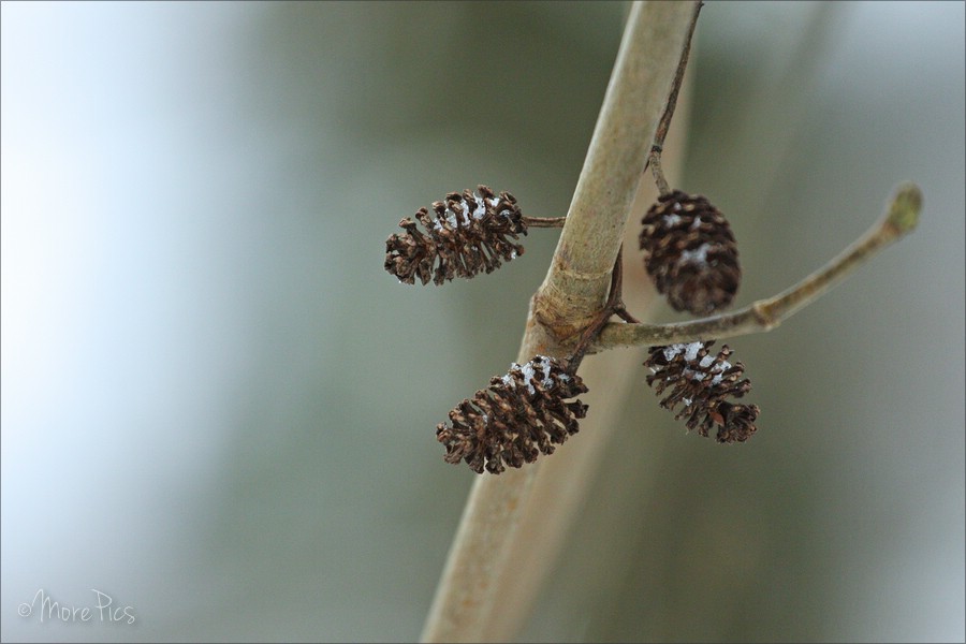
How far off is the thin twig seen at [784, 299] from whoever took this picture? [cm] About 9.8 cm.
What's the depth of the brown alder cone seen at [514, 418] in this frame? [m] About 0.115 m.
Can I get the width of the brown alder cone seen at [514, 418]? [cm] About 0.9 cm.
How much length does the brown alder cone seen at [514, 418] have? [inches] About 0.6 in.
